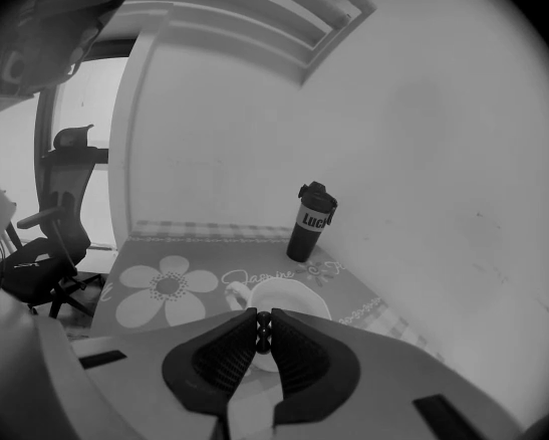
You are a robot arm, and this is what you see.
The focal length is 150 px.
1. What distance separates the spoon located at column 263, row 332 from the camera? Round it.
9 cm
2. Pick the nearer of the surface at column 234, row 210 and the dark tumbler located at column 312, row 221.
the dark tumbler located at column 312, row 221
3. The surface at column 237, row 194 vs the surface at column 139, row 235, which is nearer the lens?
the surface at column 139, row 235
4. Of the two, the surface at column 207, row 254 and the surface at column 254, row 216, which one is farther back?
the surface at column 254, row 216
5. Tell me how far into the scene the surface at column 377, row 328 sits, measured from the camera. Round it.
24 cm
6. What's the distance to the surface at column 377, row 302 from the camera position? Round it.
32 cm
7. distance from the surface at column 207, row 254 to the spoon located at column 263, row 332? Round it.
27 cm
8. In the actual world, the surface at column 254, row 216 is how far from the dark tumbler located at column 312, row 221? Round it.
75 cm
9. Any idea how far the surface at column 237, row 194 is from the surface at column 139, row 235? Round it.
70 cm
